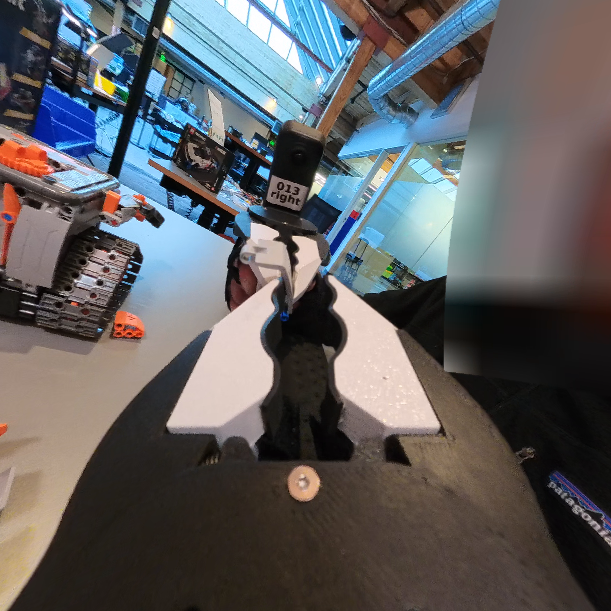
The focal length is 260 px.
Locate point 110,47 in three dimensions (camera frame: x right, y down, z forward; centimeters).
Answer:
(-180.5, -239.3, 237.8)

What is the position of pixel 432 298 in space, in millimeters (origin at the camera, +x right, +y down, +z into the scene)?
(210, -12, 423)

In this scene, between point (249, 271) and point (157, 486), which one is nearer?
point (157, 486)

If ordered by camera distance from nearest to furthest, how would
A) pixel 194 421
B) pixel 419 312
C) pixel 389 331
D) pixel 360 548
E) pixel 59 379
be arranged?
1. pixel 360 548
2. pixel 194 421
3. pixel 389 331
4. pixel 59 379
5. pixel 419 312

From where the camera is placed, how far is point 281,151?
23.7 centimetres

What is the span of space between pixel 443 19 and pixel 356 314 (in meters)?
3.570

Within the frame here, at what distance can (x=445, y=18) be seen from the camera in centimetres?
226.5

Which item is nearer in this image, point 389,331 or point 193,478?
point 193,478

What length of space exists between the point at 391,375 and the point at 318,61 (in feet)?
21.313

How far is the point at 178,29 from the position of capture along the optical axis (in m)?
4.968

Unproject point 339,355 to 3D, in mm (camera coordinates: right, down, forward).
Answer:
(11, 16, 84)

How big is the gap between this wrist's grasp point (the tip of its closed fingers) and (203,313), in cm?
23.9

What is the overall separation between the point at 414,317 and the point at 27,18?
0.607 metres

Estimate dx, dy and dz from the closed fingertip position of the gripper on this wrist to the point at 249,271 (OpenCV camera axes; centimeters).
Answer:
(-4.8, -1.4, 7.0)

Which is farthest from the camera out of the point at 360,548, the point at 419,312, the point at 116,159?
the point at 116,159

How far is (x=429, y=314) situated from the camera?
0.394 metres

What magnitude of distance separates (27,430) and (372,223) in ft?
15.237

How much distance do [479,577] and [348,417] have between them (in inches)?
1.36

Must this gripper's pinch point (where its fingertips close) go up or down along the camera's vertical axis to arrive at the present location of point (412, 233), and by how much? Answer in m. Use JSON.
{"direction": "up", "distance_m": 1.050}

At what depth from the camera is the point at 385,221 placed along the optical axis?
13.781 feet

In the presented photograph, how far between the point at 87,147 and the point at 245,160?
4.618 m

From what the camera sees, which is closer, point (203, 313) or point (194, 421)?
point (194, 421)

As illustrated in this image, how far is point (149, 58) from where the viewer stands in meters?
1.111

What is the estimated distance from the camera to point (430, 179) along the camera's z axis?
3.942 meters

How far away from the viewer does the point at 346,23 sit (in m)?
3.205

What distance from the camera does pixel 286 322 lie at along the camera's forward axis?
0.393 m

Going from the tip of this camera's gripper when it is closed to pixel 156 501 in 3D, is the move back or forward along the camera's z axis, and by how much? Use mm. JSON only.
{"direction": "back", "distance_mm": 105}
